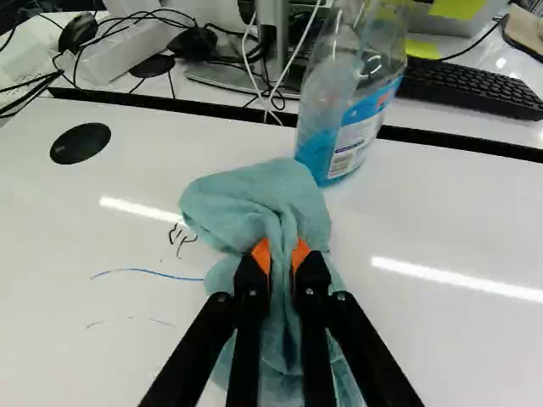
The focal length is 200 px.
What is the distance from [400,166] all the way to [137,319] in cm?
36.0

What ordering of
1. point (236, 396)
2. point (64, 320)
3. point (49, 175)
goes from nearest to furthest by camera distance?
point (236, 396)
point (64, 320)
point (49, 175)

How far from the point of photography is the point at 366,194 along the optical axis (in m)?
0.26

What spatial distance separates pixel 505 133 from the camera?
31.1cm

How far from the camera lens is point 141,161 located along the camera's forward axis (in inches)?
11.32

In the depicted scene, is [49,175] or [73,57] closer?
[49,175]

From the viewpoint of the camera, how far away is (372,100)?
0.563 feet

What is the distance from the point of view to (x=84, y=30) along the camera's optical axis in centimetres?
37.3

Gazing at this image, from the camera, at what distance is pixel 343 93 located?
6.51 inches

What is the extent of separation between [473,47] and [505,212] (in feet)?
1.41

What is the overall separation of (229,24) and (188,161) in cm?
36.1

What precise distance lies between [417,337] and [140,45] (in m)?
0.63

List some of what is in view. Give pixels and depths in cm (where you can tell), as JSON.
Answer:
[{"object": "green towel", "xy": [251, 199]}, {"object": "black scribble", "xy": [181, 239], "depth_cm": 22.9}]

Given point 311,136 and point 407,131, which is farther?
point 407,131

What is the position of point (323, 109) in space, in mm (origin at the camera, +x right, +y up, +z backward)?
(40, 91, -180)

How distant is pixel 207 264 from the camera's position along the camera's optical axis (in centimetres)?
21.6

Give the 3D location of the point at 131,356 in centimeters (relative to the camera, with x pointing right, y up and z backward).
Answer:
(-13.0, -12.9, -17.5)

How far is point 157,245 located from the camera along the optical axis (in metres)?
0.23
